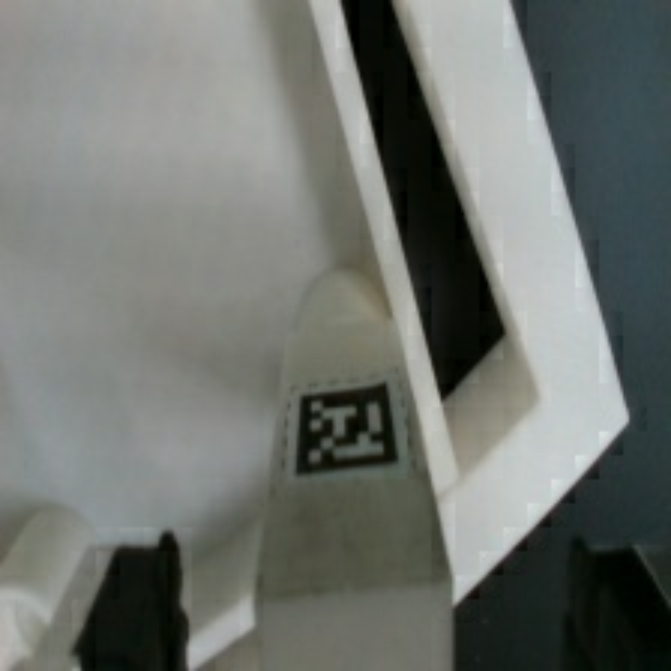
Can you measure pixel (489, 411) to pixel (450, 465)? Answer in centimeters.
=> 2 cm
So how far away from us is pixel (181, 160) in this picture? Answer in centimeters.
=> 15 cm
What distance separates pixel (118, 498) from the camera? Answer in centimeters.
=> 17 cm
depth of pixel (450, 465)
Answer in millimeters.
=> 141 mm
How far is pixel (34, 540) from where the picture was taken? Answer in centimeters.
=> 16 cm
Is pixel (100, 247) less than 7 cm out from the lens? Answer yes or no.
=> no
